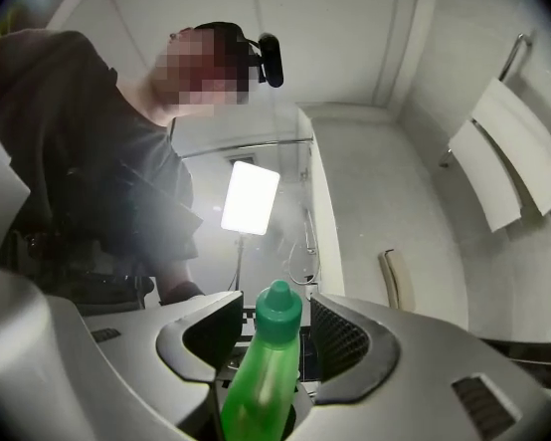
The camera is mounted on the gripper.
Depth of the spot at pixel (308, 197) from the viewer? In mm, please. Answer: roughly 1096 millimetres
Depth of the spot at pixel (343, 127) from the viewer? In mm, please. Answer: roughly 710 millimetres
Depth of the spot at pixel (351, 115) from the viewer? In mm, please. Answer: roughly 725 millimetres
